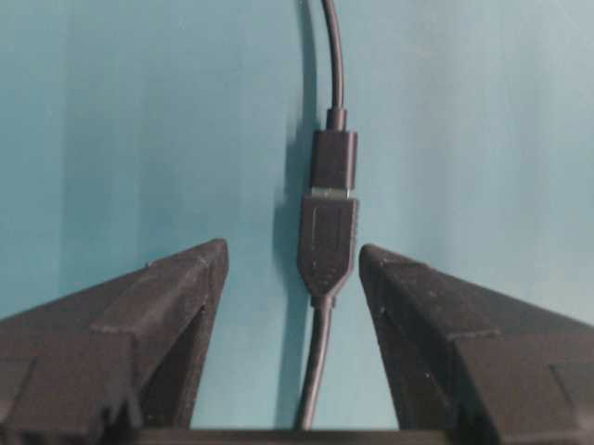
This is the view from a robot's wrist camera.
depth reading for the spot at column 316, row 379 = 0.167 m
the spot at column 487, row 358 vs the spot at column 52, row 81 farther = the spot at column 52, row 81
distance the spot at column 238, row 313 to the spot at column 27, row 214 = 0.057 m
